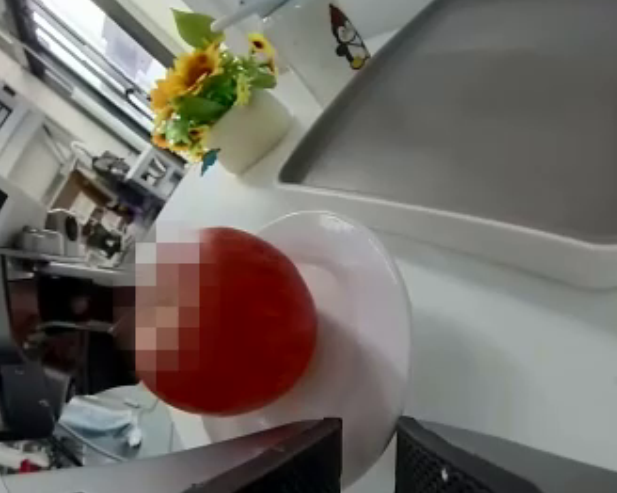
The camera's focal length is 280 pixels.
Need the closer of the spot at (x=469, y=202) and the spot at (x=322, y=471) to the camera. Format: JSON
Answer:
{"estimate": "spot at (x=322, y=471)"}
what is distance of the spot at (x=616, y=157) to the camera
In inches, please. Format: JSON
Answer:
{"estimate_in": 3.4}
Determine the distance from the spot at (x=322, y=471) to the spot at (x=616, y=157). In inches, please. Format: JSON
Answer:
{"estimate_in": 7.5}
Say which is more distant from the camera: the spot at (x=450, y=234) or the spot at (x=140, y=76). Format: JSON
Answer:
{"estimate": "spot at (x=140, y=76)"}
